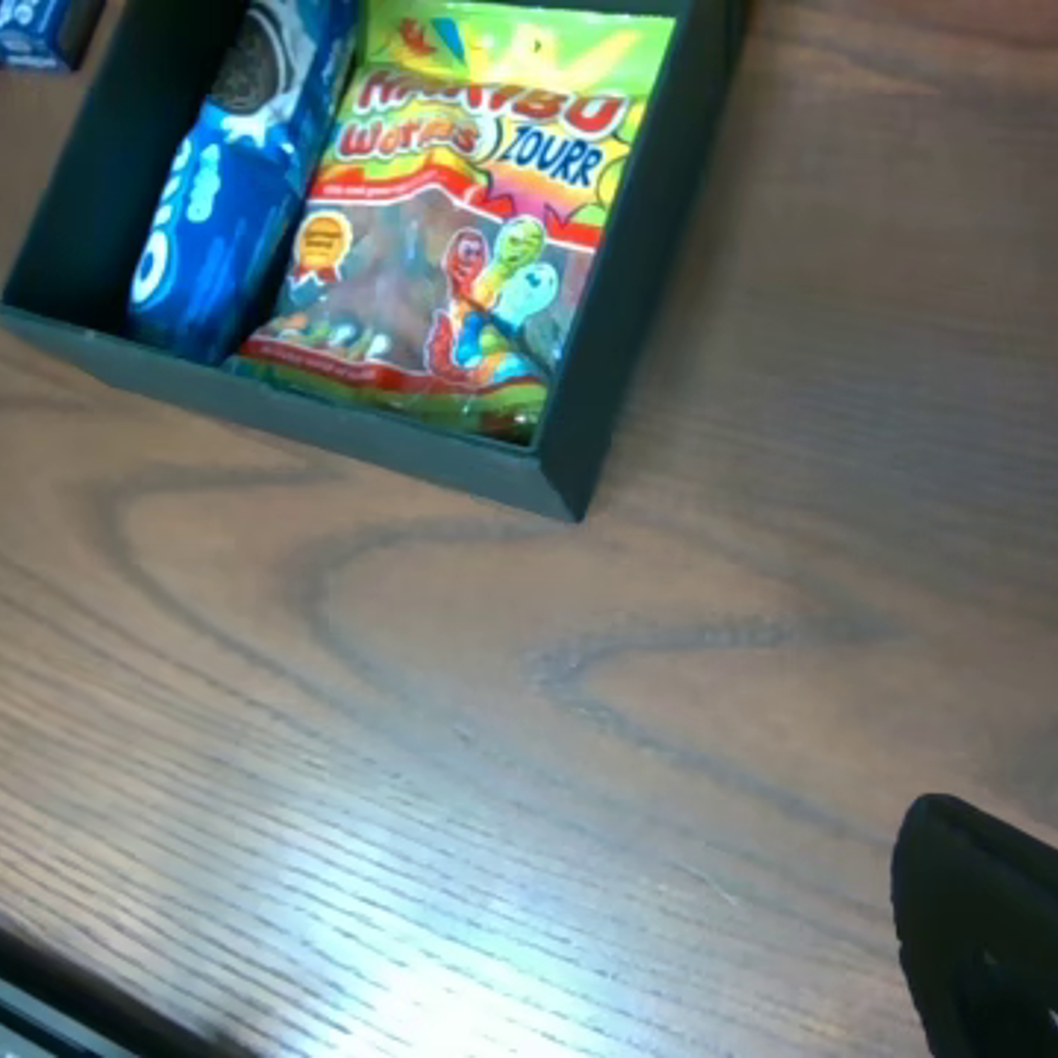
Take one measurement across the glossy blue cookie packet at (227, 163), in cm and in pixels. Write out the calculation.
Real size ≈ 4.9 cm
Edge pixels: (180, 145), (304, 192)
Size in the image = √((304 - 180)² + (192 - 145)²) = 133 px
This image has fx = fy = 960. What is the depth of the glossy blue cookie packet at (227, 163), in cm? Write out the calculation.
Distance = focal length · real size / size in the image = 960 · 4.9 / 133 = 35.4 cm
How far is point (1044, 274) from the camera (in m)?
0.300
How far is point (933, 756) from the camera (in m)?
0.281
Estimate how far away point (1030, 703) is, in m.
0.277
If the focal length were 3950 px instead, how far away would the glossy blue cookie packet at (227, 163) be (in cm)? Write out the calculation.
Distance = focal length · real size / size in the image = 3950 · 4.9 / 133 = 145.5 cm
